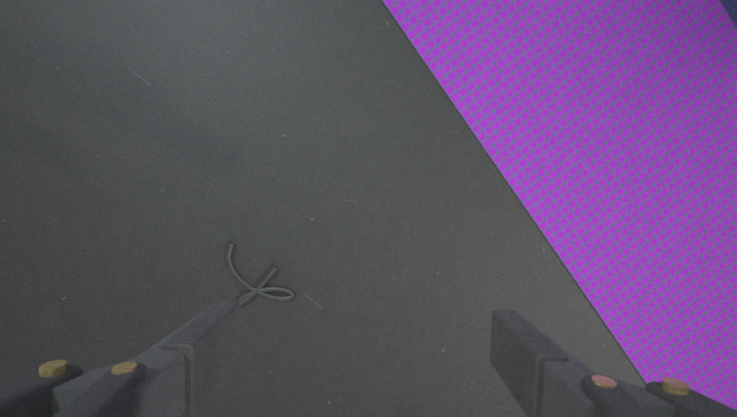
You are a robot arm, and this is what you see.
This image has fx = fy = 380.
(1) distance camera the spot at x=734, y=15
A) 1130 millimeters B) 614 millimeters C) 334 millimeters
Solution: A) 1130 millimeters
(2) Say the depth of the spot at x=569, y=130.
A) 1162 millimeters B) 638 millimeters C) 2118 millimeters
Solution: A) 1162 millimeters
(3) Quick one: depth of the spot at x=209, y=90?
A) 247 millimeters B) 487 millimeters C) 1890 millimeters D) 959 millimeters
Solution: A) 247 millimeters
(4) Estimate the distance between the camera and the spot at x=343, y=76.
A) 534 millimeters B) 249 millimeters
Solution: B) 249 millimeters
